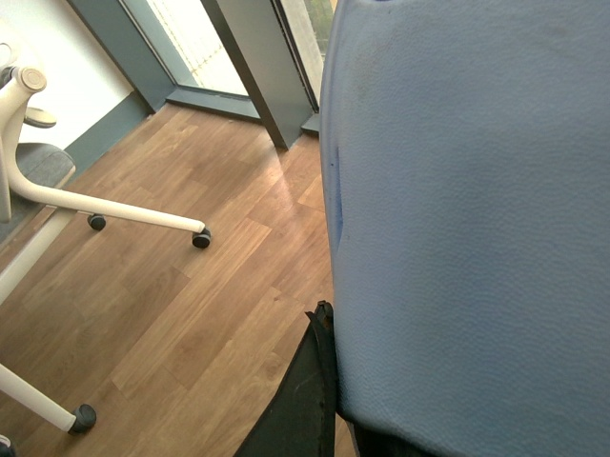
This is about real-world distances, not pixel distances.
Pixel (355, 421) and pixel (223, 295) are 85cm apart.
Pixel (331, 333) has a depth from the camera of 8cm.
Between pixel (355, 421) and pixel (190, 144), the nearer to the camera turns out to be pixel (355, 421).
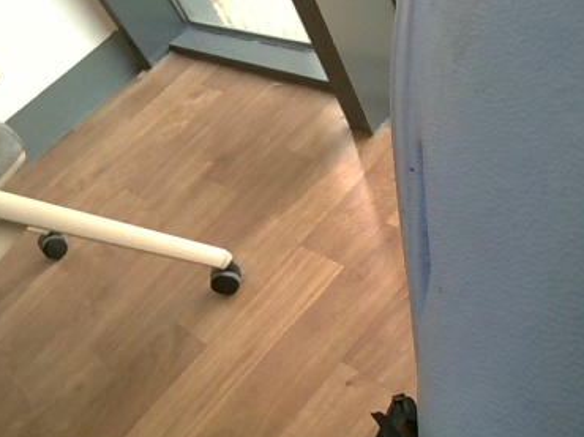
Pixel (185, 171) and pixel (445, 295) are 130cm apart.
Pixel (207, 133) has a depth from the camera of 143cm.
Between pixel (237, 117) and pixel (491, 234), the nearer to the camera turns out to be pixel (491, 234).
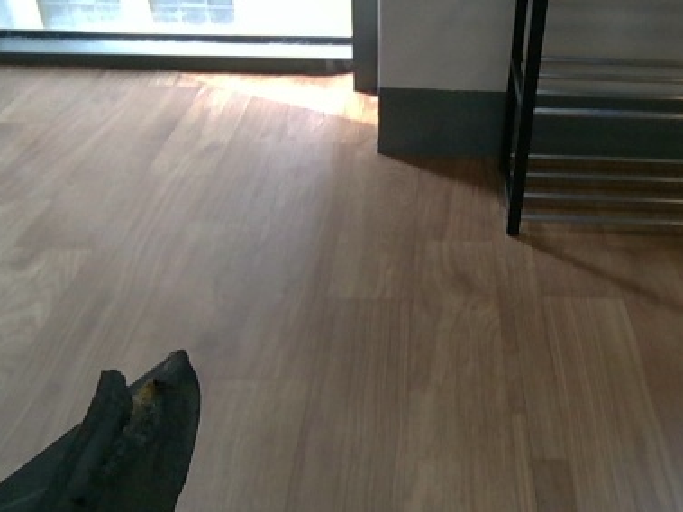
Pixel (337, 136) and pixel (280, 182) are 18cm apart.
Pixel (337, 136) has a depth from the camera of 126cm.
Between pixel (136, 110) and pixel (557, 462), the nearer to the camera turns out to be pixel (557, 462).
